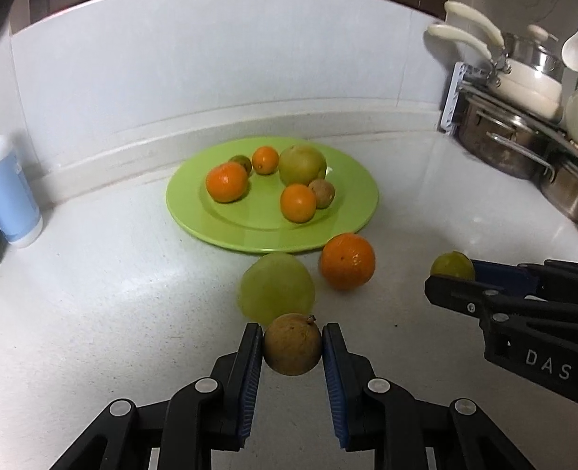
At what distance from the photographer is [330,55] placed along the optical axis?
37.5 centimetres

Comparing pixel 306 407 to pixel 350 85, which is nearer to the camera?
pixel 306 407

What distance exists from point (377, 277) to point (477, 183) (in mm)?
298

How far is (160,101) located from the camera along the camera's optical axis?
1.046ft

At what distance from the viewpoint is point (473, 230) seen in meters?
0.289

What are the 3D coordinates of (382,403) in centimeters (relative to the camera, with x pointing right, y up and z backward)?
(2.5, -4.4, -6.4)

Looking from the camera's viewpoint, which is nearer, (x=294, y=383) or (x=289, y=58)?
(x=294, y=383)

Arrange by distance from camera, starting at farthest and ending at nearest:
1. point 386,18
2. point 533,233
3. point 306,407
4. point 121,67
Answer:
1. point 386,18
2. point 533,233
3. point 121,67
4. point 306,407

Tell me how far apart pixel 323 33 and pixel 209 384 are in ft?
1.442

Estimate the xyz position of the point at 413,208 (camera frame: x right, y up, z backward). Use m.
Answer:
(0.143, 0.032, -0.311)

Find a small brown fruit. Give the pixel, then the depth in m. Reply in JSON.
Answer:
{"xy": [293, 344], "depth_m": 0.105}

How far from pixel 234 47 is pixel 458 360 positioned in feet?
1.353

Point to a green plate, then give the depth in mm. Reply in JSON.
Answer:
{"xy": [352, 216], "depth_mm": 263}

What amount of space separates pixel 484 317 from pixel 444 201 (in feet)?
0.869

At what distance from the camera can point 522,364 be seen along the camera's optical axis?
6.9 centimetres

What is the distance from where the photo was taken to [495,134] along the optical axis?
0.379 m

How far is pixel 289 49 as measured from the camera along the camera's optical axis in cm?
34.6

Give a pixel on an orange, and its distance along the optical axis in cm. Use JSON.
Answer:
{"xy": [347, 261], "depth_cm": 19.9}

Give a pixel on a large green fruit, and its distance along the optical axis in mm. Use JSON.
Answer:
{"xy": [276, 287], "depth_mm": 165}

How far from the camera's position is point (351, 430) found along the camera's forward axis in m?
0.059

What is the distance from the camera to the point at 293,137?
1.392 feet

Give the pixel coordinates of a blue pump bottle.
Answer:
(6, 183)
